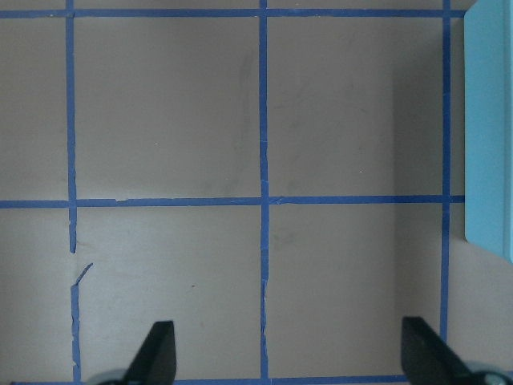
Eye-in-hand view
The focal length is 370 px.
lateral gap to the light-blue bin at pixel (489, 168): Right 26 centimeters.
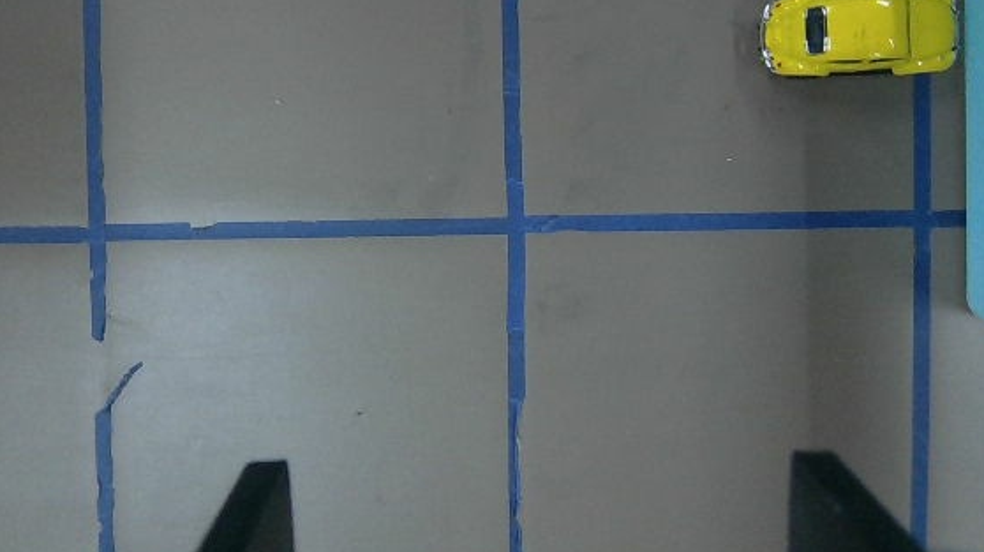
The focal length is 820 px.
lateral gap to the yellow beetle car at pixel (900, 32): Right 21 centimeters.
